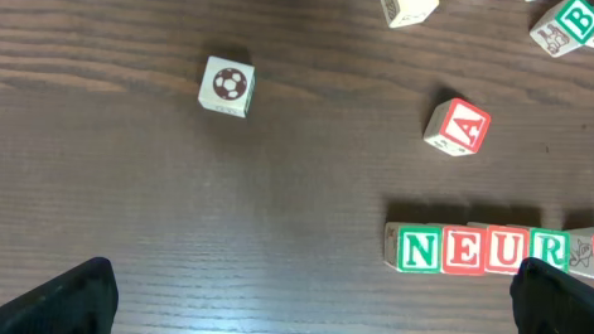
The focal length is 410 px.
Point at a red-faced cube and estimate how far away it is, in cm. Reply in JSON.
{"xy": [457, 126], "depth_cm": 27.8}
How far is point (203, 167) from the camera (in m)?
0.285
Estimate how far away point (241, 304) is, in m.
0.277
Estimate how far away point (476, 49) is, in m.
0.321
